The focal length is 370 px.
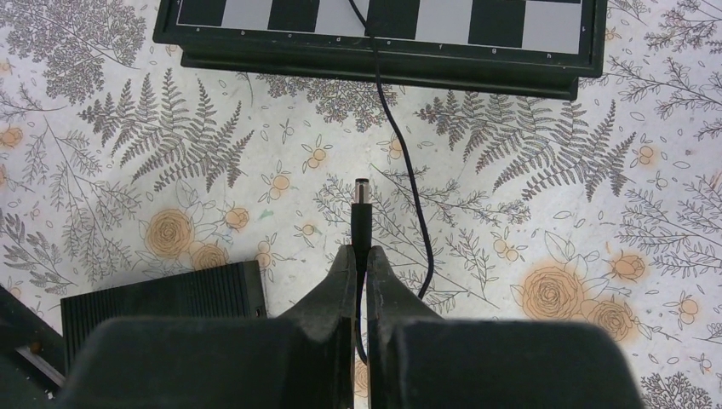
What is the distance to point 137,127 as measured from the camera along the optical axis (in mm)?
305

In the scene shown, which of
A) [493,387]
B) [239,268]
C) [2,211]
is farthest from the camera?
[2,211]

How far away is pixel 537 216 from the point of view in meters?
0.26

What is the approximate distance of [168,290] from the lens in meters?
0.26

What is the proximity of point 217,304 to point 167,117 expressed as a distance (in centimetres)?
16.4

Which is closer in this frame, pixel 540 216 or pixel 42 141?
pixel 540 216

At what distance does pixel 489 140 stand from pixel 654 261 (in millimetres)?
140

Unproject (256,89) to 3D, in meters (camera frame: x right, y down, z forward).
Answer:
(-0.088, -0.097, 0.299)

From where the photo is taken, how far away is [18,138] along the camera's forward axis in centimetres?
31.6

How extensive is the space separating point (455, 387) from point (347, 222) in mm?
247

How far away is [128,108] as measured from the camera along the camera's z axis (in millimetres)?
309

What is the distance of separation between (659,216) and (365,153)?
0.698ft

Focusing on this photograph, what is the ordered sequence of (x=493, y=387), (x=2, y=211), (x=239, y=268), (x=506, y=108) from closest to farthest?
(x=493, y=387), (x=239, y=268), (x=506, y=108), (x=2, y=211)

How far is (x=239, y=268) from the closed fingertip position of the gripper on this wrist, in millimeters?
136

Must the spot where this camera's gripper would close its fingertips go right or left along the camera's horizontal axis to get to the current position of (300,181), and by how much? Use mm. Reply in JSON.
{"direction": "left", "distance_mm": 48}

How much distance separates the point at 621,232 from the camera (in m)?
0.26

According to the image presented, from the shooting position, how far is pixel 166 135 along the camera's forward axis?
0.30m

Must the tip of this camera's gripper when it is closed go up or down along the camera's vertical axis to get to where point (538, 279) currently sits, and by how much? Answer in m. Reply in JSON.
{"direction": "down", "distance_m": 0.031}

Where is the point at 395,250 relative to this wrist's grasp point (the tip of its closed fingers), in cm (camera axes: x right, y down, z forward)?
(2.3, 1.3, 12.1)

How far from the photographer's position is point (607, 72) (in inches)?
10.71

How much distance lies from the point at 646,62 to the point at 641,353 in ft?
0.68

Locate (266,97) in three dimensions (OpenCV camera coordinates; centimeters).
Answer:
(-8.0, -9.0, 29.7)

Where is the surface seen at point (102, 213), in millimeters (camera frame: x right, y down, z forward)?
(-214, 4, 298)

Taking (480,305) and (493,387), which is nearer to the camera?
(493,387)

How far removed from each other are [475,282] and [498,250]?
0.093 ft

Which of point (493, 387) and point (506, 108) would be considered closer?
point (493, 387)

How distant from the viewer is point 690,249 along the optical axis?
0.25 meters
